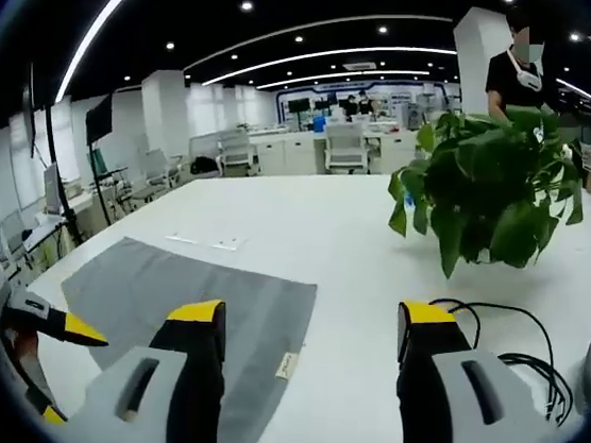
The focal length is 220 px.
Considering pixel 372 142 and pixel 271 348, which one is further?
pixel 372 142

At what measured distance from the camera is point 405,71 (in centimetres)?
422.5

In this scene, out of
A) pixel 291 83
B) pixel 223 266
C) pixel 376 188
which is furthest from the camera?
pixel 291 83

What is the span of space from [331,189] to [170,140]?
429.3 centimetres

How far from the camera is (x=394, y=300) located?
0.320 m

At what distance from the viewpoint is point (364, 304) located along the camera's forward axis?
0.328 metres

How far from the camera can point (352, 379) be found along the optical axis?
21.7cm

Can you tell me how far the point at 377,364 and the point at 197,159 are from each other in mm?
2983

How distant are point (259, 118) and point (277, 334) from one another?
608.3 cm

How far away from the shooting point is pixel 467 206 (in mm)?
227

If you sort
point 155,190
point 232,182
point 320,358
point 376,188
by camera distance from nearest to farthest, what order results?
point 320,358 < point 376,188 < point 232,182 < point 155,190

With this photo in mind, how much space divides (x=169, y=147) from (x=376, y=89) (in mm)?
5074

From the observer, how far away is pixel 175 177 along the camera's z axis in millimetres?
3441

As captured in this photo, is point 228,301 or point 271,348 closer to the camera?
point 271,348

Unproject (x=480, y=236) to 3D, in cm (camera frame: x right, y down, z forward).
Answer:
(22.7, 2.3, 20.6)

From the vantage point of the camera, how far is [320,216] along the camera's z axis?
2.062 feet

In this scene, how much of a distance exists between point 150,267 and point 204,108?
5825 mm

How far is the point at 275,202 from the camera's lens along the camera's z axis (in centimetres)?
77.2

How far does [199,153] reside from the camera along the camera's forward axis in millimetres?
2799

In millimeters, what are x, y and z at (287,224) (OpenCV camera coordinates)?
(-22, 9, 612)

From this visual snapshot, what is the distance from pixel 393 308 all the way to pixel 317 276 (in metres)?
0.153

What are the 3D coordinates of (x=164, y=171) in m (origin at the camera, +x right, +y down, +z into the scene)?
(-2.166, -0.780, 3.171)

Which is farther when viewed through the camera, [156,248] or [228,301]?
[156,248]
